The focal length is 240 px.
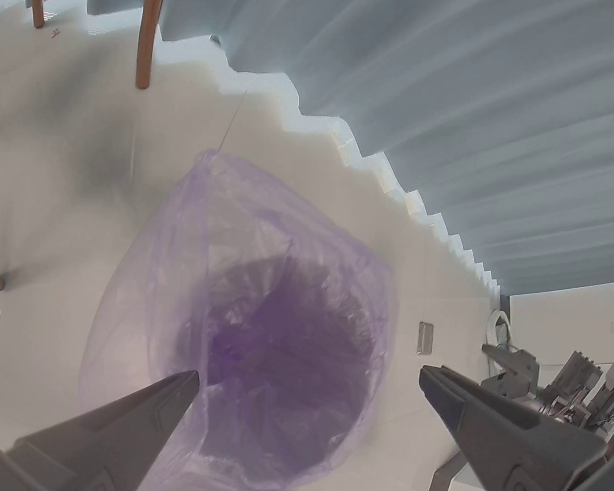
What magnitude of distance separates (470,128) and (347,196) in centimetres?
39.2

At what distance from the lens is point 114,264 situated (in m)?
0.30

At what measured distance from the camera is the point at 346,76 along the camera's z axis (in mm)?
426

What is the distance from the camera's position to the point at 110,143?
0.31 meters

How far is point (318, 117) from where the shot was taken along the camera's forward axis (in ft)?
2.10

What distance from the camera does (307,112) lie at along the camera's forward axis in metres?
0.55

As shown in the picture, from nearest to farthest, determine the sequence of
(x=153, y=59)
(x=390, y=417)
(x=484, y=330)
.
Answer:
(x=153, y=59)
(x=390, y=417)
(x=484, y=330)

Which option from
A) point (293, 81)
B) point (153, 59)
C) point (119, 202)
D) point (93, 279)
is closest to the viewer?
point (93, 279)

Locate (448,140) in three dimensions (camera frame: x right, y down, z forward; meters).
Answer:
(0.398, -0.300, 0.579)

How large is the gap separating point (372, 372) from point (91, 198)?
45.9cm

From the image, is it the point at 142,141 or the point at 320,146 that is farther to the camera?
the point at 320,146

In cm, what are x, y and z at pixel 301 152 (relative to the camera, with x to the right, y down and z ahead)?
(-1.3, -23.3, 57.6)

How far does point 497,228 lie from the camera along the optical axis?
2.727ft

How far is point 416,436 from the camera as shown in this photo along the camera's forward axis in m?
0.64

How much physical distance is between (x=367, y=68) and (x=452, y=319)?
99.0cm

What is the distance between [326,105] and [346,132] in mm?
129

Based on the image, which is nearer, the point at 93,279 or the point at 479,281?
the point at 93,279

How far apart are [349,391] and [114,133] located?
522 mm

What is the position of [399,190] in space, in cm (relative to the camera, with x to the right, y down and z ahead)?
(33.5, -20.1, 82.2)

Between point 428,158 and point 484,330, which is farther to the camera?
point 484,330

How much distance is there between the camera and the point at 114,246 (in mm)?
300

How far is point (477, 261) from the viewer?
114.7cm

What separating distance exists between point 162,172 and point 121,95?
189mm
